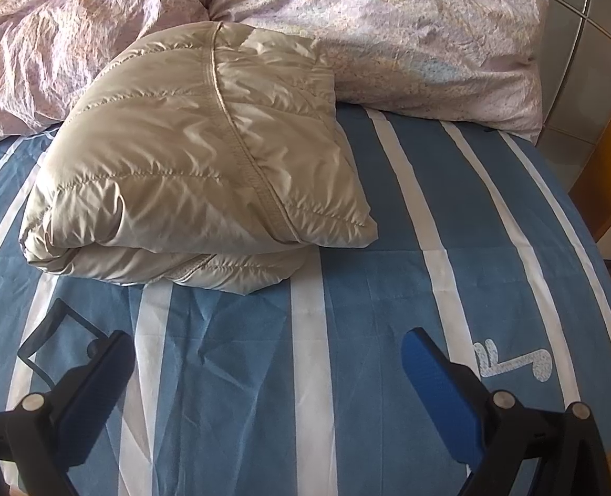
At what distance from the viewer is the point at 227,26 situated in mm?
290

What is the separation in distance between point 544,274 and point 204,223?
0.361 meters

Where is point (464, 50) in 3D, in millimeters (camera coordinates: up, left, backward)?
(293, -250, -376)

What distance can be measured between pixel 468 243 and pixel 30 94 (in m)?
0.687

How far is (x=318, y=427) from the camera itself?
0.204 meters

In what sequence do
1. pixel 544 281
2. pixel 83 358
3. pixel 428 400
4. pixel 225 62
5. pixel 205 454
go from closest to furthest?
pixel 428 400, pixel 205 454, pixel 83 358, pixel 225 62, pixel 544 281

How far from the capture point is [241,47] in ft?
0.938

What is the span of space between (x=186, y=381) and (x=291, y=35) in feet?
1.140

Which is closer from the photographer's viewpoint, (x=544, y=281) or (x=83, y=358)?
(x=83, y=358)

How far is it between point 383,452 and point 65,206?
0.275m

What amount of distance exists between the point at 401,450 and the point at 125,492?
20.4 centimetres

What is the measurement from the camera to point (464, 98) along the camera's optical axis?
1.418 feet

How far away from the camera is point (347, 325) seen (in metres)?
0.254

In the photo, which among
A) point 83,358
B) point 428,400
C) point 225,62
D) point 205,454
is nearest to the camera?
point 428,400

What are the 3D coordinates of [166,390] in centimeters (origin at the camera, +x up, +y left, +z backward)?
(-10.8, 10.2, -20.8)

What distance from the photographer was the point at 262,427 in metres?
0.200

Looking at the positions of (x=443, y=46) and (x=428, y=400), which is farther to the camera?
(x=443, y=46)

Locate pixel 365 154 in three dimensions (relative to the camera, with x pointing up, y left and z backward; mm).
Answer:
(117, -78, -391)

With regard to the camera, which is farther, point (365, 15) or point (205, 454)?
point (365, 15)

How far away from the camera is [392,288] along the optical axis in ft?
0.908

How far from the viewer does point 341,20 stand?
0.369 meters

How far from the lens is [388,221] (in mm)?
324

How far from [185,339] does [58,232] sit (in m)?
0.127
